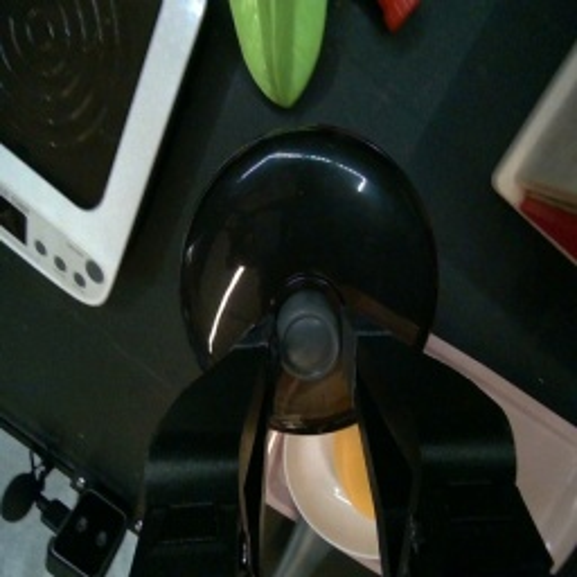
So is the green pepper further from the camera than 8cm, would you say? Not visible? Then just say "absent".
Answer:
yes
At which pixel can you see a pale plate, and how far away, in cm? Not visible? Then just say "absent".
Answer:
(535,451), 25cm
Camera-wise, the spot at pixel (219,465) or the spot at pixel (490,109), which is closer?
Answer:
the spot at pixel (219,465)
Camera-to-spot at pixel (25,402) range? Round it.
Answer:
30cm
